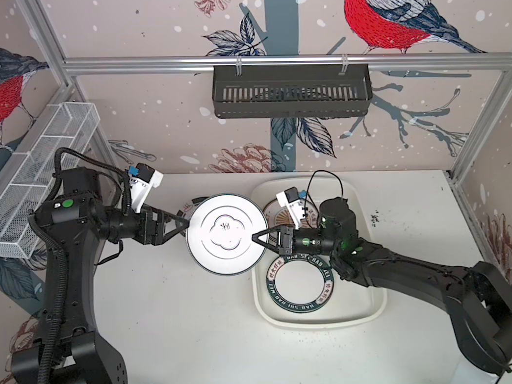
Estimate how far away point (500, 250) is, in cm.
104.5
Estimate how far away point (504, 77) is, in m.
0.973
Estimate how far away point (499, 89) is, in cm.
99.8
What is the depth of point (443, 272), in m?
0.543
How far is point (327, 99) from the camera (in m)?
1.068
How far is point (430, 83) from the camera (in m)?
1.024
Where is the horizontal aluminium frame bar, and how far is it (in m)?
(74, 64), 0.941 m
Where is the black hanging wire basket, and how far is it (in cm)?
(238, 93), 95.5 cm
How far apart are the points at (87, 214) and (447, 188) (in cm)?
110.3
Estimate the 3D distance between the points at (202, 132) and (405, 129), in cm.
64.9
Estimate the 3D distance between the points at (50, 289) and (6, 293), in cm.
43.9
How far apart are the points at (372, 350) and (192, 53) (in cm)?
88.8
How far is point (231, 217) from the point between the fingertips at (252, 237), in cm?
6.4
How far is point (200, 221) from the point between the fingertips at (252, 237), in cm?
12.0
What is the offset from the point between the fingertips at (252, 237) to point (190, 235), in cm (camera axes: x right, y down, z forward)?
-13.1, -0.8, -3.5
